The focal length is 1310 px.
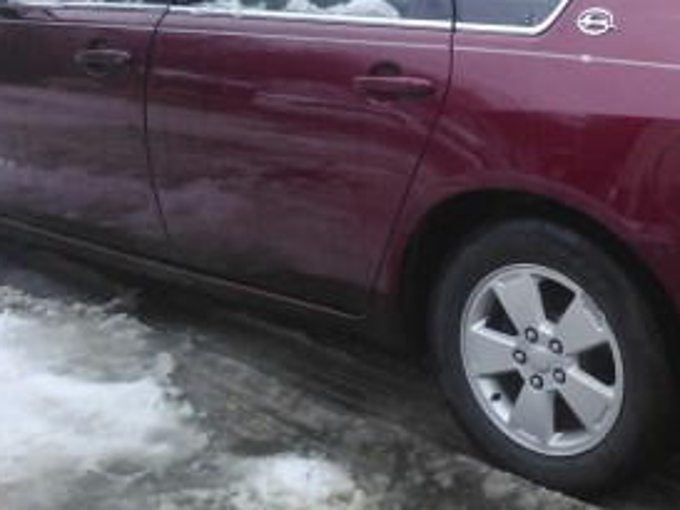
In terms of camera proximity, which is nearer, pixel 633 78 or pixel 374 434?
pixel 633 78

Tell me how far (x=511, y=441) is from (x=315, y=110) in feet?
3.40

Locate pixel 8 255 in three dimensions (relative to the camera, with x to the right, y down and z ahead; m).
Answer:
(-1.31, 0.00, 5.42)

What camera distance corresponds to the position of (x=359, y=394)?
13.3 feet

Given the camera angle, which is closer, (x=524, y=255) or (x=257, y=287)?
(x=524, y=255)

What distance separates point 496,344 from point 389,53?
2.65ft

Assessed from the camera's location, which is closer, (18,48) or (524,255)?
(524,255)

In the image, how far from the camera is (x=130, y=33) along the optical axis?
4134 mm

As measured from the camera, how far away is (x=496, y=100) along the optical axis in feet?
10.4

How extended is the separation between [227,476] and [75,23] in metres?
1.64

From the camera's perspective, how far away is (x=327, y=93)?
140 inches

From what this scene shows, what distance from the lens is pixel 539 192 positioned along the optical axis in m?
3.12

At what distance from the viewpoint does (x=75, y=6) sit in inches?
172

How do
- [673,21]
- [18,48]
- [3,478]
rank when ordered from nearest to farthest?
[673,21] → [3,478] → [18,48]

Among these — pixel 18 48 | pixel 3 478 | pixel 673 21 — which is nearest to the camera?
pixel 673 21

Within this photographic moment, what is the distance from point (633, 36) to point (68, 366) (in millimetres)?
2148

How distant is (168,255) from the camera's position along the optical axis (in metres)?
4.24

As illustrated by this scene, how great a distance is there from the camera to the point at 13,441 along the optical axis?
149 inches

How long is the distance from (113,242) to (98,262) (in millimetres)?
164

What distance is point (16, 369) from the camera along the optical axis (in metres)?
4.21

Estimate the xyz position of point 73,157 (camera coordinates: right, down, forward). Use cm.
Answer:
(-87, -32, 444)

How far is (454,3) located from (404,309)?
0.84 meters

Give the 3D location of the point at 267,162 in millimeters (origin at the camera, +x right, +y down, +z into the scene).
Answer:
(-201, -262, 3763)
